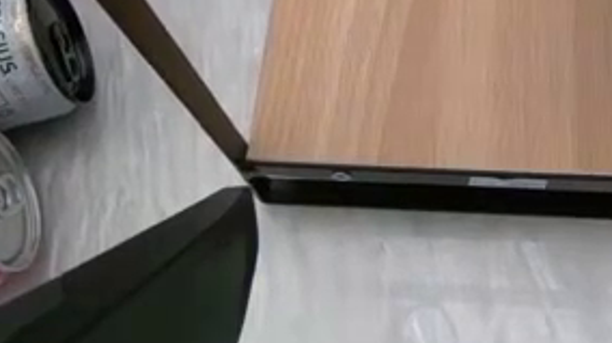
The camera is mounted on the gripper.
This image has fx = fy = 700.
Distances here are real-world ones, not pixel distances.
Give an estimate of the distance between point column 401, row 50 and point column 182, row 221.
18 cm
Are the camera and point column 464, row 126 more than 10 cm apart? (yes/no)
yes
Which has more distance from the camera: point column 507, row 55 or point column 182, row 221?
point column 507, row 55
Checking: how far is point column 352, row 322 from my camera right now?
27 cm
